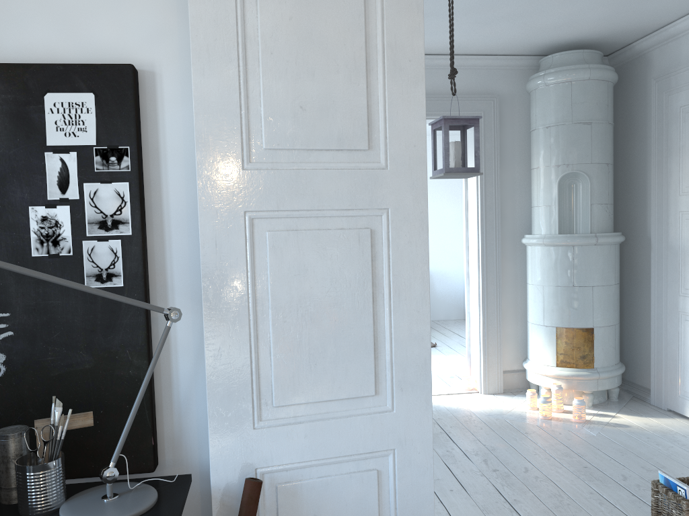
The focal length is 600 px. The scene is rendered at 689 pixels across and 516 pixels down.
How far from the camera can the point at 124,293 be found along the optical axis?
5.54 feet

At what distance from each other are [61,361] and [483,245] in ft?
12.7

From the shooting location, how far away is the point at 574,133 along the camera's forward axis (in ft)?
14.8

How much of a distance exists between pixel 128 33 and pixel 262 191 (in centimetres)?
61

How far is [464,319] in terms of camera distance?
917cm

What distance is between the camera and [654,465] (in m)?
3.49

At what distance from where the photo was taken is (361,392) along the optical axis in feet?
5.73

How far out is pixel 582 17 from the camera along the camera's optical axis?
13.2 feet

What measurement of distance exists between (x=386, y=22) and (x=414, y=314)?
2.78ft

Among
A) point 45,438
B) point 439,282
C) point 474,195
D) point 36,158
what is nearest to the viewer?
point 45,438

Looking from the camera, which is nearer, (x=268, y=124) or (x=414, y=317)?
(x=268, y=124)

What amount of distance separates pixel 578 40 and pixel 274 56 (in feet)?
12.2

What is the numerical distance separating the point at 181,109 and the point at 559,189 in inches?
141

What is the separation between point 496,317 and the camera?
16.5ft

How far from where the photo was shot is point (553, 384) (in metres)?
4.52

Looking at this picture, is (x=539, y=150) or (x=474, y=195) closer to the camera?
(x=539, y=150)

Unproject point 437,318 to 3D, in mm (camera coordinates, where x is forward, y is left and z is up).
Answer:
(9147, -1429, -755)

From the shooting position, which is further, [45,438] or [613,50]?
[613,50]

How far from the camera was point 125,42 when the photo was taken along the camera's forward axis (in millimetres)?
1704

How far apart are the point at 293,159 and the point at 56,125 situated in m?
0.66

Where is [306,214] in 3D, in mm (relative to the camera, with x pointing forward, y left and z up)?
(1673, 107, 152)

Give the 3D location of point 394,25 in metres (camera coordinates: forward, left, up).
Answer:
(1.71, -0.14, 0.70)

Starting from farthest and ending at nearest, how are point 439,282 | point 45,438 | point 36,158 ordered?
point 439,282 → point 36,158 → point 45,438
